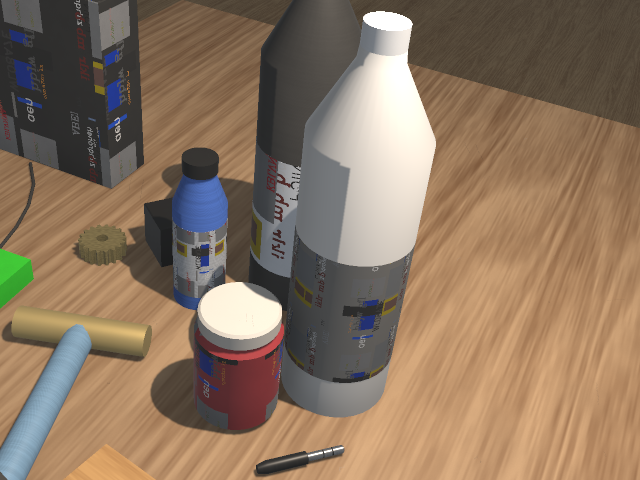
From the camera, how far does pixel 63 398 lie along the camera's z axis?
60.1cm

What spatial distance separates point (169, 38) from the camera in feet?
3.874

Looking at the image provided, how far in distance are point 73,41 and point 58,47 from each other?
2.2 cm

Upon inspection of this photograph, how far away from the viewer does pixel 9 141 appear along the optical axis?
88.2 cm

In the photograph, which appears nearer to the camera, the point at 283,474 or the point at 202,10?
the point at 283,474

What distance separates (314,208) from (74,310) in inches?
11.26

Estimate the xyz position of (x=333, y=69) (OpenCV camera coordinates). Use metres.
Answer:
(0.010, -0.126, 0.588)

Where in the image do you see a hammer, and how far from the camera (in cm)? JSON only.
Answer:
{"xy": [60, 373], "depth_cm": 60.8}

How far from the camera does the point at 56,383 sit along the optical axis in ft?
1.969

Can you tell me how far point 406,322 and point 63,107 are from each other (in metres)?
0.415

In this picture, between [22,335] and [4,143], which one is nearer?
[22,335]

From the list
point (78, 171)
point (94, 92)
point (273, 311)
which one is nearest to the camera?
point (273, 311)

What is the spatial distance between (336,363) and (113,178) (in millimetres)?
380

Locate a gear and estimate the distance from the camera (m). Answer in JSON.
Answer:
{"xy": [102, 245], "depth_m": 0.750}

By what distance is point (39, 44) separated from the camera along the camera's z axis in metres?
0.787

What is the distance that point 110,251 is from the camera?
2.455ft

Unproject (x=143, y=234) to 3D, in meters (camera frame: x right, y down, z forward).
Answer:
(-0.177, -0.006, 0.796)

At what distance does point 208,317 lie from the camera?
56.2 centimetres

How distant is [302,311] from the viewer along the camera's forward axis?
0.584 meters
